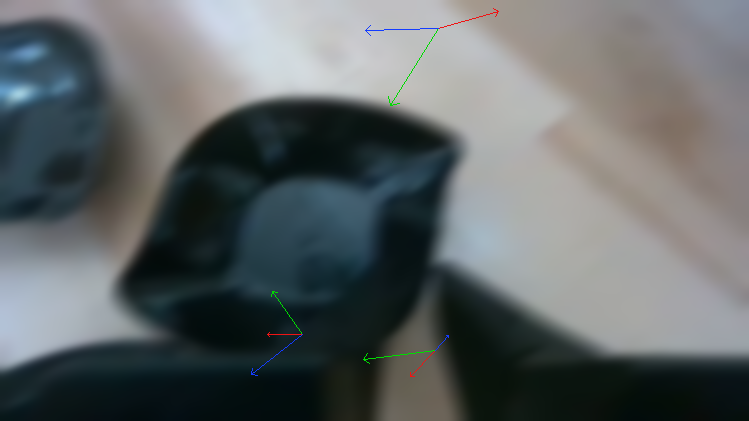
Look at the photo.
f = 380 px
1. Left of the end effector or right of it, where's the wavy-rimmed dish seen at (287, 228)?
Left, that's it.
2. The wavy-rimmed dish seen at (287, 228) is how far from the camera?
11.9 cm from the camera.
